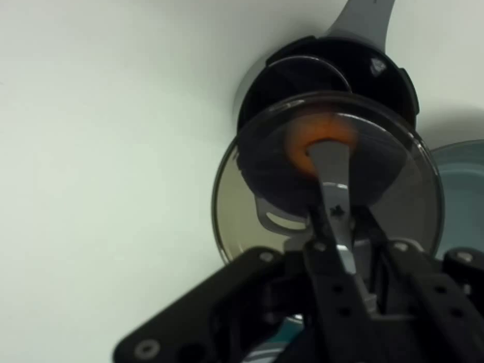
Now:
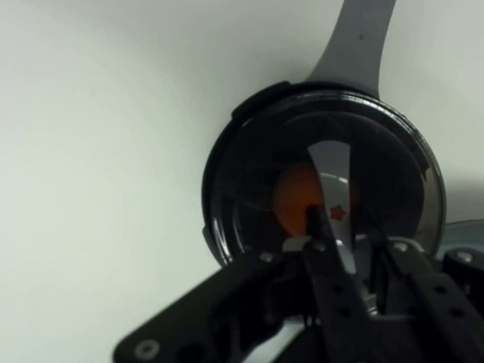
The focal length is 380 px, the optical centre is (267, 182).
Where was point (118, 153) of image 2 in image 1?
[153, 116]
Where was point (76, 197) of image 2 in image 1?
[121, 158]
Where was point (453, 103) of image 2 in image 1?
[440, 42]
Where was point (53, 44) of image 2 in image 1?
[84, 23]
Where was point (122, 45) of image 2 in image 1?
[146, 18]
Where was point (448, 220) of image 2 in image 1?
[439, 146]
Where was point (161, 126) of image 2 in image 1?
[188, 88]
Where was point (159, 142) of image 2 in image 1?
[187, 103]
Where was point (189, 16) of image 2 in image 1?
out of view
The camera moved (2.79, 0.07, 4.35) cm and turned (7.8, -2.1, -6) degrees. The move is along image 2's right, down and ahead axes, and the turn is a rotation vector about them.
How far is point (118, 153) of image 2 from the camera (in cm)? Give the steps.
In image 1: (153, 116)
Lens distortion: small
Corrected for the turn = (153, 116) rotated by (-7.8, 2.1, 6) degrees = (174, 158)
Shift in x = 174 − 118 = 56 px
Pixels from centre = 174 − 267 = -93 px
Depth = (focal length × move right − pixels from centre × move ahead) / shift = (380 × 2.79 − (-93) × 4.35) / 56 = (1060.2 − (-404.55)) / 56 = 1464.75 / 56 = 26.2 cm
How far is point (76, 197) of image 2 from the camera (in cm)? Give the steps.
In image 1: (121, 158)
Lens distortion: small
Corrected for the turn = (121, 158) rotated by (-7.8, 2.1, 6) degrees = (138, 195)
Shift in x = 138 − 76 = 62 px
Pixels from centre = 138 − 267 = -129 px
Depth = (focal length × move right − pixels from centre × move ahead) / shift = (380 × 2.79 − (-129) × 4.35) / 62 = (1060.2 − (-561.15)) / 62 = 1621.35 / 62 = 26.2 cm
